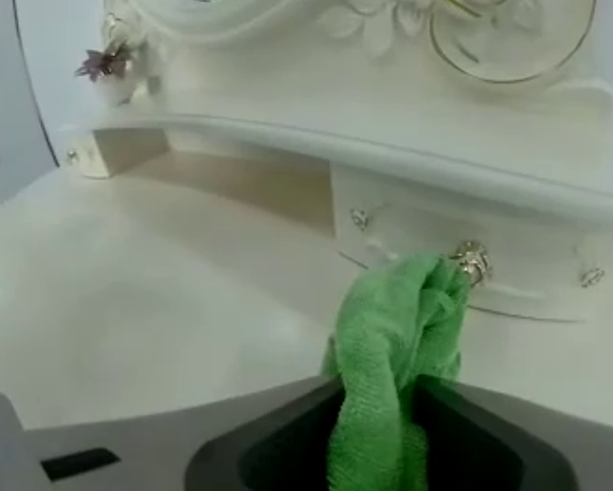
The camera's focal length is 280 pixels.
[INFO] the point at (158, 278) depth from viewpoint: 20.9 centimeters
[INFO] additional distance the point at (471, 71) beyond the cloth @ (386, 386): 7.0 centimeters
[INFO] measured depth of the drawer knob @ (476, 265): 10.9 centimeters
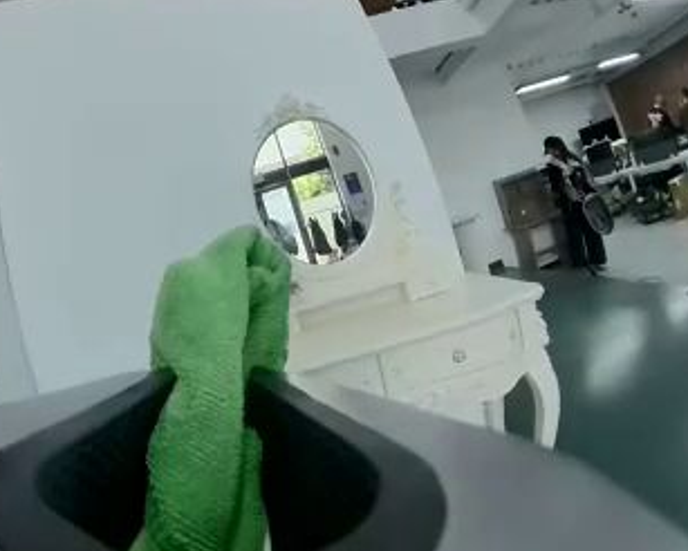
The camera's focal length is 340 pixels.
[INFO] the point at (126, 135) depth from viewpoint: 108.1 centimeters
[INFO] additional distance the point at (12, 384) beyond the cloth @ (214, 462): 93.9 centimeters
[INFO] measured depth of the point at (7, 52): 89.9 centimeters
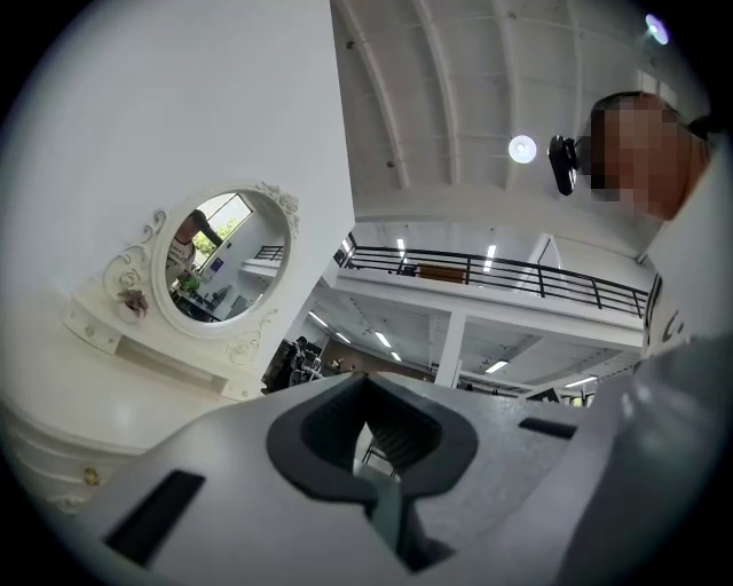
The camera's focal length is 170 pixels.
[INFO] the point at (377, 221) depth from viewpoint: 468.8 centimeters
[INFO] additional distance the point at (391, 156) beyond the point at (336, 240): 288.7 centimeters
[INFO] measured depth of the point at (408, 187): 467.0 centimeters
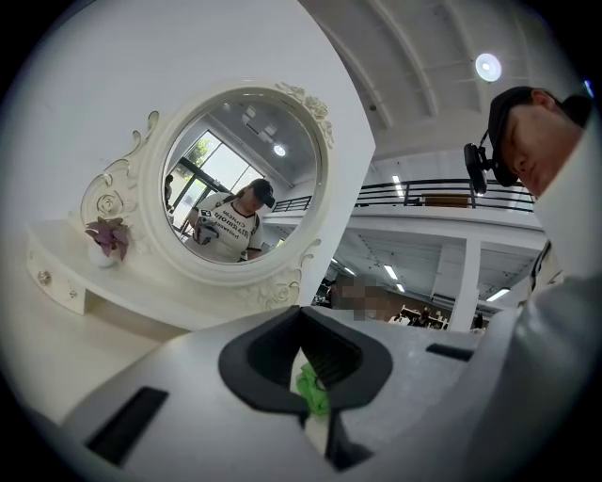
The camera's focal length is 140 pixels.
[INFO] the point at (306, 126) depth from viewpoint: 44.5 centimeters
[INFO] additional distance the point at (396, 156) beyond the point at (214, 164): 288.0 centimeters
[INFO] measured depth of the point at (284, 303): 45.0 centimeters
